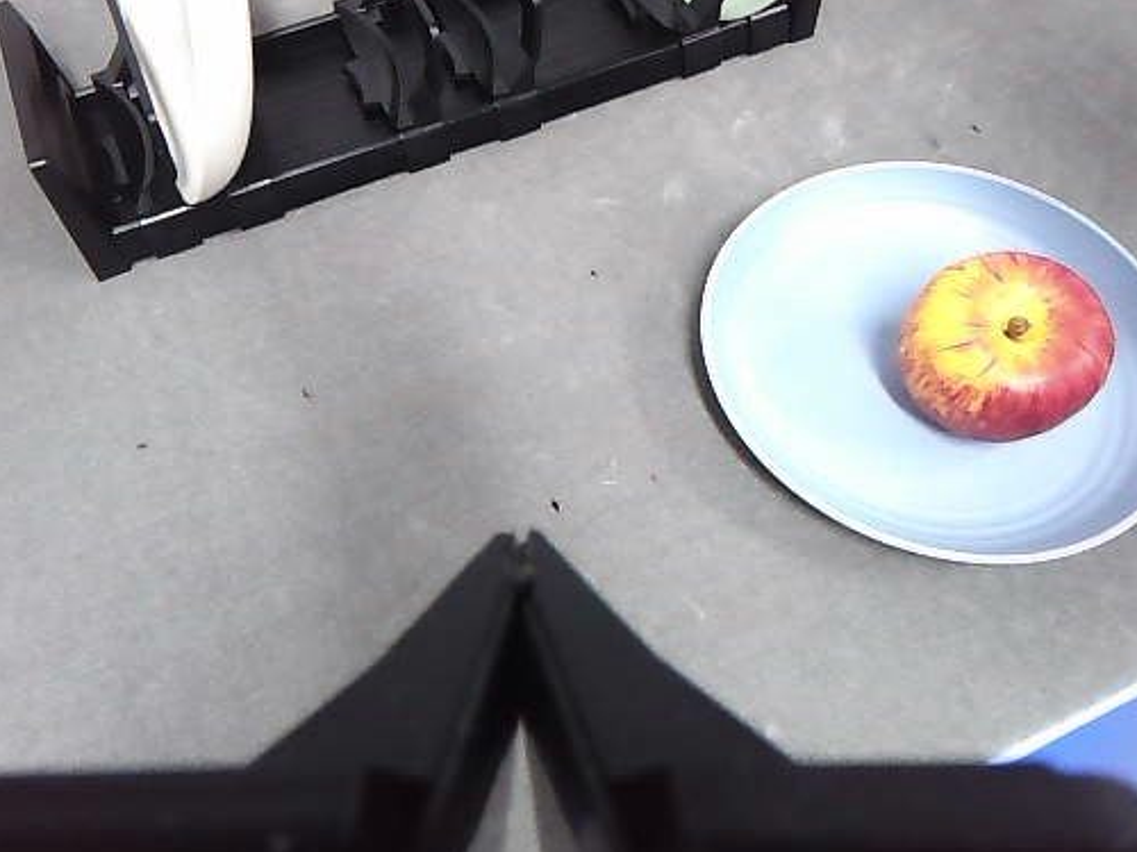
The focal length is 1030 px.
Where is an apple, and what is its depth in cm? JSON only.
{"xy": [1008, 344], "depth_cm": 39.4}
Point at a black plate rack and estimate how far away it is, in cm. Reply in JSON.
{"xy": [371, 89], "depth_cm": 54.0}
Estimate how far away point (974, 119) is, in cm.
52.9
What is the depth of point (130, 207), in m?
0.499
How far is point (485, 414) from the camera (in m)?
0.451
